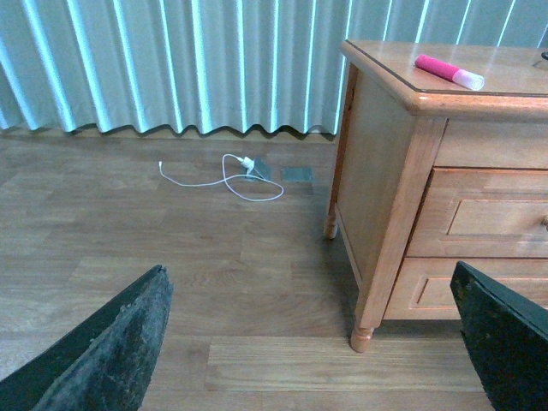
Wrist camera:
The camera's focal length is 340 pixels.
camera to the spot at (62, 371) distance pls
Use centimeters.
Looks like 6.1 centimeters.

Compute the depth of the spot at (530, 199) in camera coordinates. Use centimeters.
The depth is 45.6 centimeters.

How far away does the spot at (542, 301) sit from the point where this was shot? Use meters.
Depth: 0.572 meters.

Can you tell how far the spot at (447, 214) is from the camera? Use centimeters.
Approximately 46.8 centimeters.

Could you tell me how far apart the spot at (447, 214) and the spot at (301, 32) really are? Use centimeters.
About 111.8 centimeters.

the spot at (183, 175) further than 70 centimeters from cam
Yes

